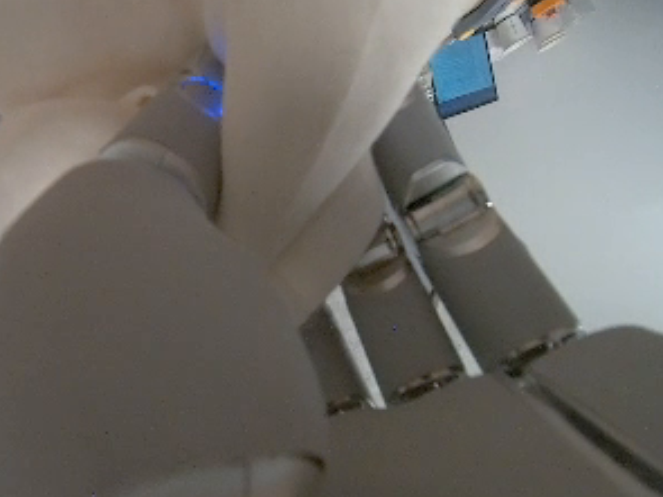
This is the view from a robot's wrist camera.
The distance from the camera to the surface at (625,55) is 1.92 metres.
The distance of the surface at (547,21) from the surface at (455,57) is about 0.49 metres.
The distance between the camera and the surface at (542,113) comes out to 2.09 metres.
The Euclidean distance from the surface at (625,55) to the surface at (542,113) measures 0.27 metres.
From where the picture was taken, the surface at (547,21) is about 1.97 metres away.
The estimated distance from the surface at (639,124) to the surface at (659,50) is 0.20 metres.
